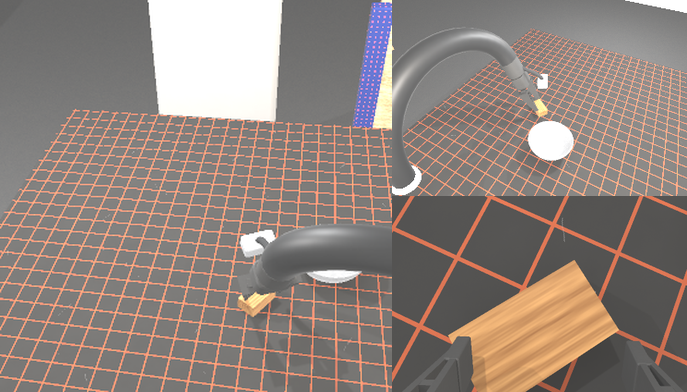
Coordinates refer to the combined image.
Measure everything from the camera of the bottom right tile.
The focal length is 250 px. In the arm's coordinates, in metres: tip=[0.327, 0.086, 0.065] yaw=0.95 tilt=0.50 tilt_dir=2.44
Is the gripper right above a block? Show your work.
Block: at (534, 335)
Where the gripper would land: (547, 353)
Gap right in the picture ≈ -0.006 m
Gap up in the picture ≈ 0.009 m
Picture right, in the arm's axes = (cos(yaw), sin(yaw)) = (cos(0.95), sin(0.95)) = (0.582, 0.813)
Picture up, in the arm's axes = (-sin(yaw), cos(yaw)) = (-0.813, 0.582)
Move = gap right · picture right + gap up · picture up = -0.006 · (0.582, 0.813) + 0.009 · (-0.813, 0.582) = (-0.011, 0.000) m
New position = tip + move = (0.327, 0.086) + (-0.011, 0.000) = (0.316, 0.086) m
Length of the move = √((-0.011)² + 0.000²) = 0.011 m
Lined up (within 0.02 m)? 0.011 < 0.02, so yes
